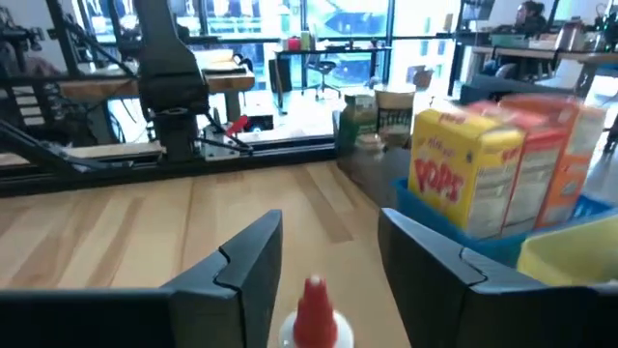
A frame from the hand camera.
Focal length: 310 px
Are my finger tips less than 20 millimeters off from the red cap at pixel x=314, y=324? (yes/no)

No.

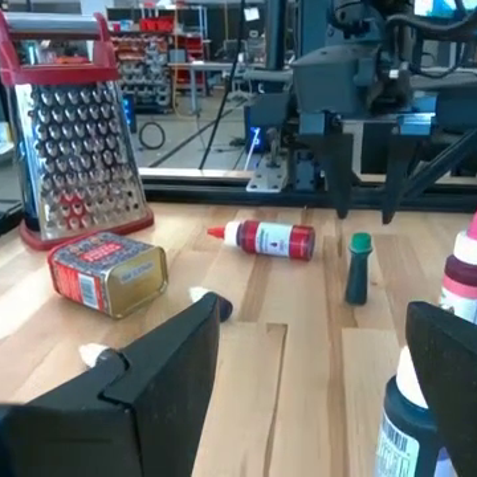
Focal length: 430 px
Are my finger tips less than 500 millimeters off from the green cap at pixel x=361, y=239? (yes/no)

Yes.

